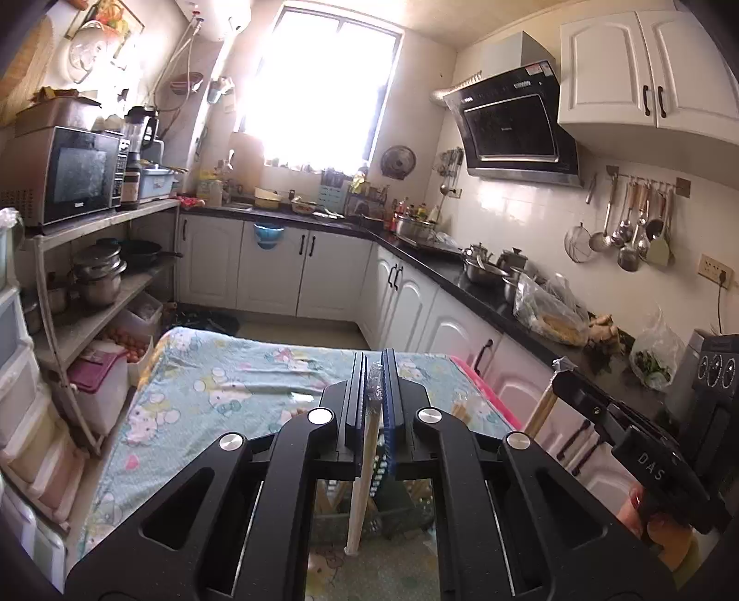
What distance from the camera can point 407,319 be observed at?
4.353 ft

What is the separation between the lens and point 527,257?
130.9 cm

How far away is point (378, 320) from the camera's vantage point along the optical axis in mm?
1654

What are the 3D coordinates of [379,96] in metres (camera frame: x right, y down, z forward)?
(0.095, -1.731, 2.056)

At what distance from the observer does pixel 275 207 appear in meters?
1.882

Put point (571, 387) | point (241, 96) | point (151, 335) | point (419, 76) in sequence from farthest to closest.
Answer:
point (419, 76) > point (241, 96) > point (151, 335) > point (571, 387)

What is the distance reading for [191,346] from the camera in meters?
0.532

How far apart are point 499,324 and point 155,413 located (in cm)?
83.8

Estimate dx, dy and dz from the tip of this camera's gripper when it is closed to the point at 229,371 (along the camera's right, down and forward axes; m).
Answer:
(-0.286, 0.122, 0.392)

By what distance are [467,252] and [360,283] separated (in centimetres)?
85.2

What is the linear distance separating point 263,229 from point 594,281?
169.3 cm

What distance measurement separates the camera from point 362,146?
2.184 metres

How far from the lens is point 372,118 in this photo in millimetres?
2112

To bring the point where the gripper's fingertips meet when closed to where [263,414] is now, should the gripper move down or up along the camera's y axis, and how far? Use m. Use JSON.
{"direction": "down", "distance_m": 0.175}

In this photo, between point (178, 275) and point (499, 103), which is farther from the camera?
point (178, 275)

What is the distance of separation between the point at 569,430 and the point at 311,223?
1.624m

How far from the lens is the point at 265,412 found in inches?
17.75

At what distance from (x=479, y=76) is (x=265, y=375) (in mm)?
2021

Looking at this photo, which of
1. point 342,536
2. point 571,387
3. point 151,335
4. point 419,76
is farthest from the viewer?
point 419,76

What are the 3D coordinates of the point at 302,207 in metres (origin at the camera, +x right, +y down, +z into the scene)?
(-0.478, -0.626, 1.942)

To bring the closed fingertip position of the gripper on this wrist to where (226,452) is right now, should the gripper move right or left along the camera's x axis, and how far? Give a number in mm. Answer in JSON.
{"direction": "left", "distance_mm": 36}

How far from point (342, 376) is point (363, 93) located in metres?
2.373

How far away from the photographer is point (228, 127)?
1.724 m

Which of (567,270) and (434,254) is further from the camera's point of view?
(434,254)

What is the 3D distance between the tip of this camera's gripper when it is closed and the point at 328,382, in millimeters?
481

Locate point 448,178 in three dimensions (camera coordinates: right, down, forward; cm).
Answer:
(62.1, -91.7, 204.8)

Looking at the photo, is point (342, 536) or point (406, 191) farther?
point (406, 191)
